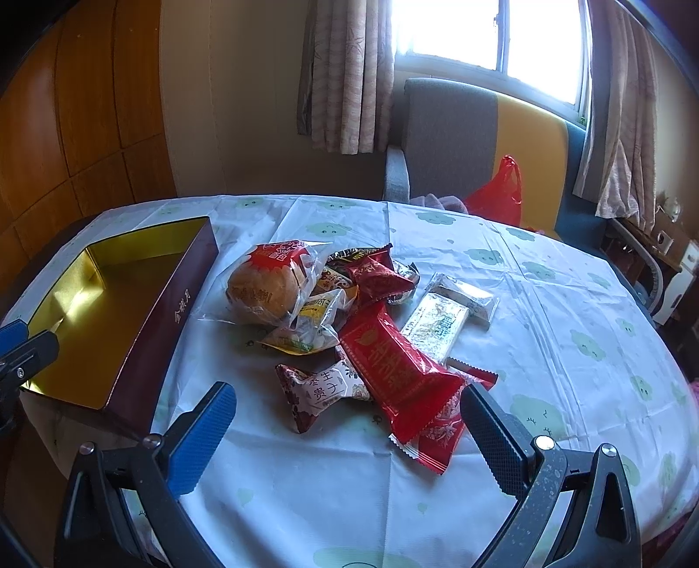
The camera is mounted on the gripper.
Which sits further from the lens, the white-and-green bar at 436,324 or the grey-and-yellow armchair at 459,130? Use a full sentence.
Between the grey-and-yellow armchair at 459,130 and the white-and-green bar at 436,324, the greater distance from the camera belongs to the grey-and-yellow armchair.
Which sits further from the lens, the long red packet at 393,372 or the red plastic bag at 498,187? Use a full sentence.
Between the red plastic bag at 498,187 and the long red packet at 393,372, the greater distance from the camera belongs to the red plastic bag.
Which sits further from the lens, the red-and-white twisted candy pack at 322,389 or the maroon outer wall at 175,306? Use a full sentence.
Between the maroon outer wall at 175,306 and the red-and-white twisted candy pack at 322,389, the greater distance from the camera belongs to the maroon outer wall.
